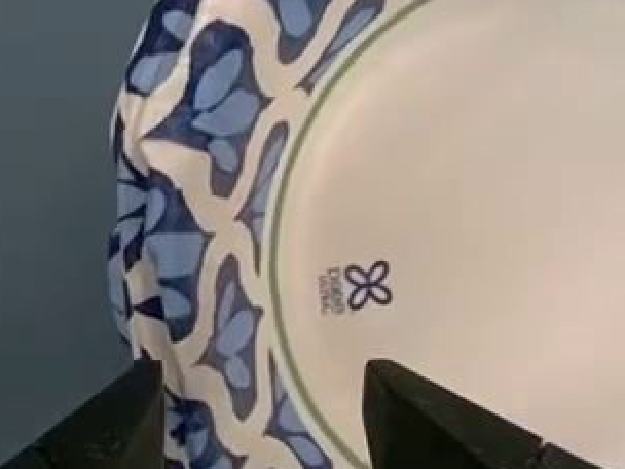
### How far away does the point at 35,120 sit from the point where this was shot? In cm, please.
approx. 17 cm

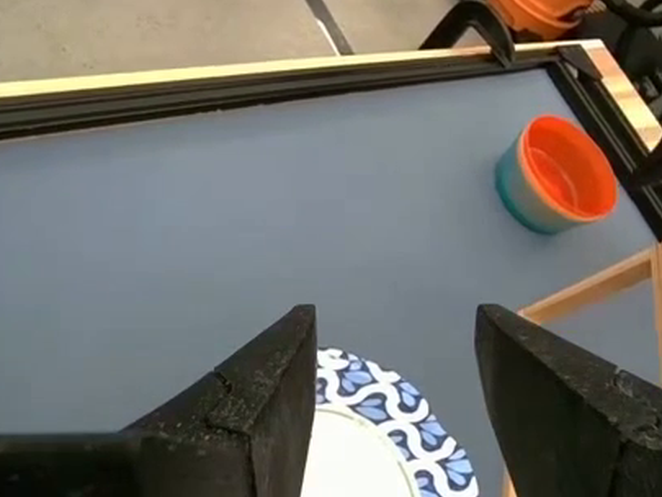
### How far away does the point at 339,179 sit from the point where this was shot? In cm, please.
approx. 47 cm

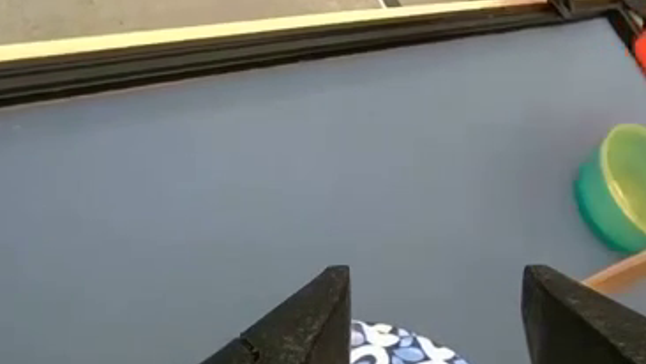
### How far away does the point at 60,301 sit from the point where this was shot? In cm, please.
approx. 33 cm

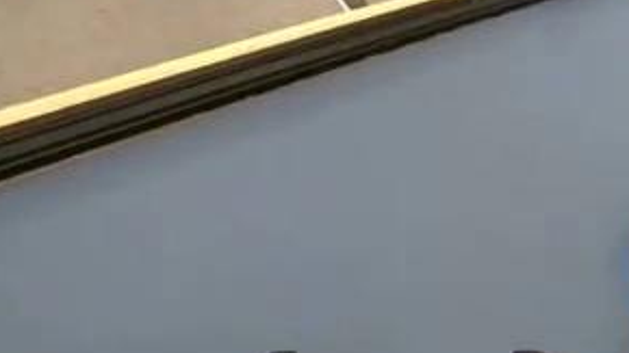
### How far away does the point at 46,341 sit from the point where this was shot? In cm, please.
approx. 35 cm

